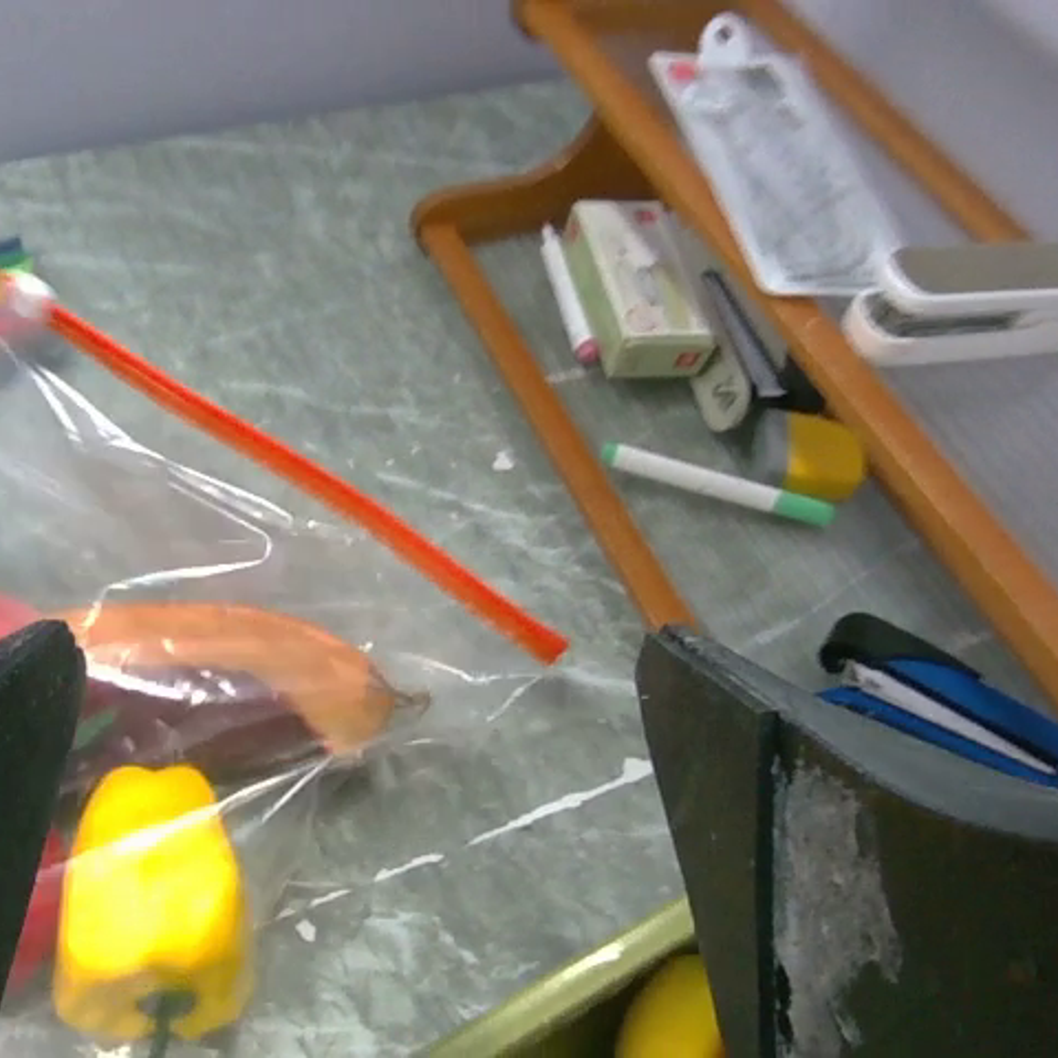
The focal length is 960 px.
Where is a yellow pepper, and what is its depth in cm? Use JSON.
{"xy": [144, 893], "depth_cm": 32.1}
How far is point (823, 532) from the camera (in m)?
0.510
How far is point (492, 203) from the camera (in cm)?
59.3
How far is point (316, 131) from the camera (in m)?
0.670
